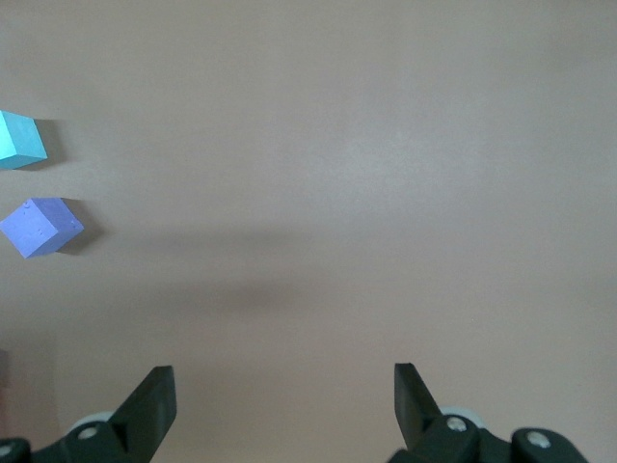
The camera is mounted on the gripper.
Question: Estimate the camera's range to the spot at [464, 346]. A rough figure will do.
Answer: 58 cm

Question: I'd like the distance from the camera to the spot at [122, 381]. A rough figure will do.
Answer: 59 cm

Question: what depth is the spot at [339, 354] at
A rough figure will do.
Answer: 58 cm

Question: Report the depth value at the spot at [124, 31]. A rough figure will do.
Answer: 54 cm

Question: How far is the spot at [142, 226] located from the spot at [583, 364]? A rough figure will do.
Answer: 71 cm

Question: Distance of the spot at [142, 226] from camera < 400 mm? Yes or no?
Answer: no

